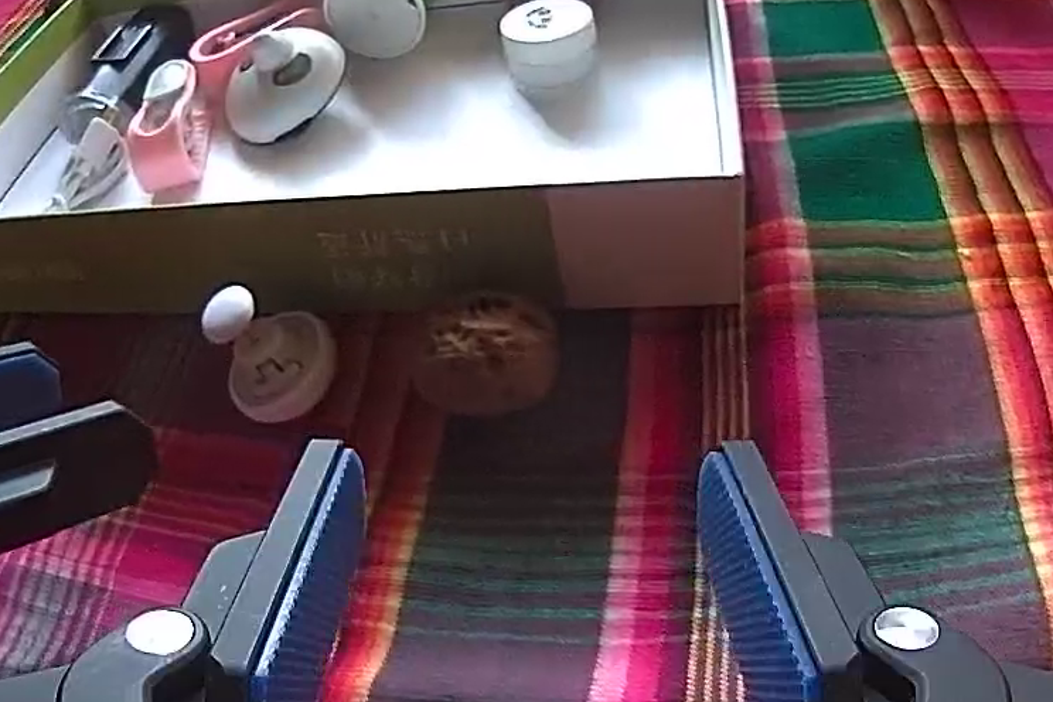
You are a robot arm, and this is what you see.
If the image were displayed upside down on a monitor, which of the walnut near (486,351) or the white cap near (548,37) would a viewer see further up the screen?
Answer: the walnut
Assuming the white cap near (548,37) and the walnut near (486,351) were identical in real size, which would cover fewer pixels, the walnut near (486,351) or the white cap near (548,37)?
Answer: the white cap
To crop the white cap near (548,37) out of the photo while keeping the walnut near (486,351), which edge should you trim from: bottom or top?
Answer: top
